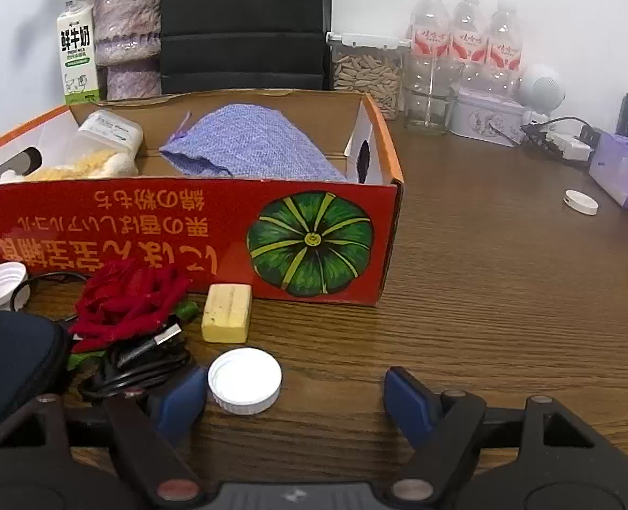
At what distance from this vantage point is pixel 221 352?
7.25 inches

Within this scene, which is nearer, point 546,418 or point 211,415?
point 546,418

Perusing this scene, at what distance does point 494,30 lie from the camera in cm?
53.2

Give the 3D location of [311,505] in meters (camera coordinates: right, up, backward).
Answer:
(0.000, -0.037, -0.051)

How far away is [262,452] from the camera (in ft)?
0.465

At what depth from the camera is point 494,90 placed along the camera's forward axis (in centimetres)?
56.2

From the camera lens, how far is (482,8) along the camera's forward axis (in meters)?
0.534

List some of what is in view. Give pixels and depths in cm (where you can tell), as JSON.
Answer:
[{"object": "orange cardboard box", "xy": [167, 224], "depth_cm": 19.0}, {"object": "seed jar", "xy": [369, 73], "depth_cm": 53.9}, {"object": "yellow block", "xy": [226, 304], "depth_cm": 19.5}, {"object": "black cable", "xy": [140, 364]}, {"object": "small lid", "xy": [580, 202], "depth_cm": 35.5}, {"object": "white lid", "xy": [245, 380], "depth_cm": 16.0}]

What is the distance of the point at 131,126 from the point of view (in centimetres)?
37.2

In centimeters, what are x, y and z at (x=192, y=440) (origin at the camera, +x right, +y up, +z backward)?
(-4.9, -7.5, -14.4)

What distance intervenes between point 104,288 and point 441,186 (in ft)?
1.024

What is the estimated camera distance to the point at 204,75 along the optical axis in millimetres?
564

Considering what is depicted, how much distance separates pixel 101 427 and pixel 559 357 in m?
0.218

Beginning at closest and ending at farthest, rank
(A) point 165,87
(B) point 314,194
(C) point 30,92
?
(B) point 314,194 < (A) point 165,87 < (C) point 30,92

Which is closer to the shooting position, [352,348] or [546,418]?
[546,418]

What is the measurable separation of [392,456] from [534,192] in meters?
0.354

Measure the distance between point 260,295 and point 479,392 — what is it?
12.4cm

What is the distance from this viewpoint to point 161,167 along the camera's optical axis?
1.265 feet
